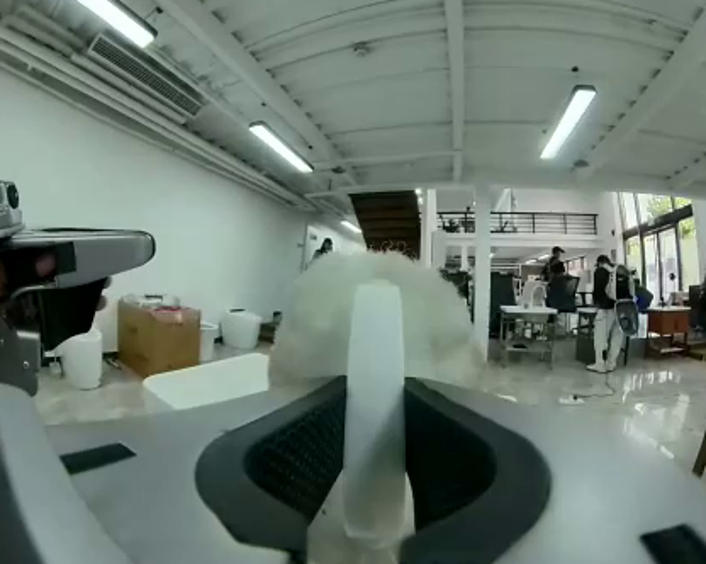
Say the depth of pixel (279, 216).
Options: 10.20 m | 4.73 m | 2.19 m | 1.02 m
4.73 m
Pixel (564, 374) and pixel (560, 345): distance?
Options: 4.44 m | 0.97 m | 2.08 m
0.97 m
how far away is pixel (370, 184) from the camera in this shot
Options: 40.78 m | 18.93 m | 4.08 m | 8.79 m
4.08 m
From the camera's point of view, is pixel (448, 62) or pixel (294, 70) farther away?
Options: pixel (294, 70) | pixel (448, 62)
pixel (294, 70)
